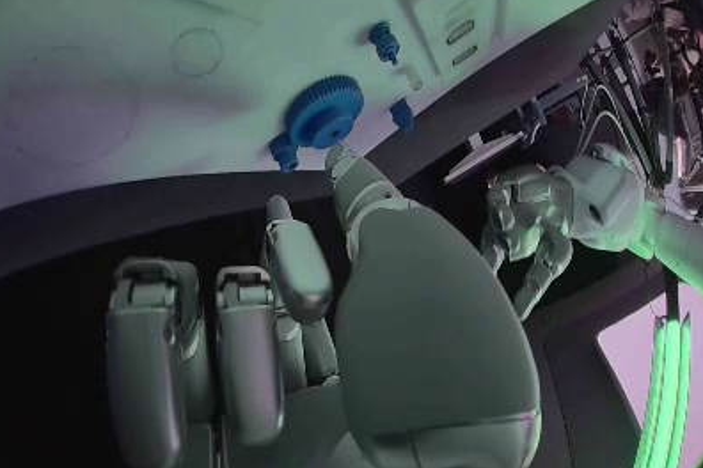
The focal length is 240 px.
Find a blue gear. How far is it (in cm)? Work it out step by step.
Pixel: (323, 112)
Edge pixels: (295, 144), (356, 82)
Size in the image = sqrt((356 - 295)^2 + (144 - 82)^2) = 87 px
Actual size: about 5.7 cm
Distance = focal length * actual size / size in the image = 240 * 5.7 / 87 = 15.7 cm
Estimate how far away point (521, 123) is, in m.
1.176
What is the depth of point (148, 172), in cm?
12.0
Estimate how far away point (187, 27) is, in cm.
6.5
